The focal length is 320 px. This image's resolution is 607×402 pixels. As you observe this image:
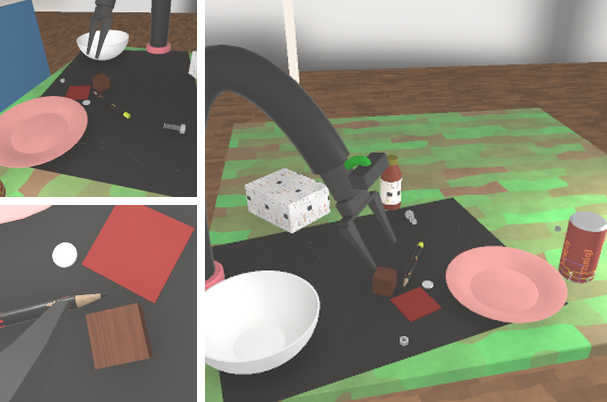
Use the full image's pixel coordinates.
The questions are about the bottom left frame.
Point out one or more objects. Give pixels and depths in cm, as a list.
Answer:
- tile [137, 248]: 23.9 cm
- pen [7, 318]: 24.8 cm
- block [118, 336]: 20.4 cm
- coin [64, 254]: 25.3 cm

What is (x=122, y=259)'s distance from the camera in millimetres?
241

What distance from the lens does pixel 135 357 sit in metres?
0.20

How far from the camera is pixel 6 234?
0.27m

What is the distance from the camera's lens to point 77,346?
0.24m

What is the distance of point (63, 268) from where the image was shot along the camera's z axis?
254 mm

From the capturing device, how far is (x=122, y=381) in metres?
0.23

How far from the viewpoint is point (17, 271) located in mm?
263

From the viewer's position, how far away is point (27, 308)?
24.7cm

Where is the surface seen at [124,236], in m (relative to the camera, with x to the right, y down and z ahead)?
(0.021, -0.052, 0.243)
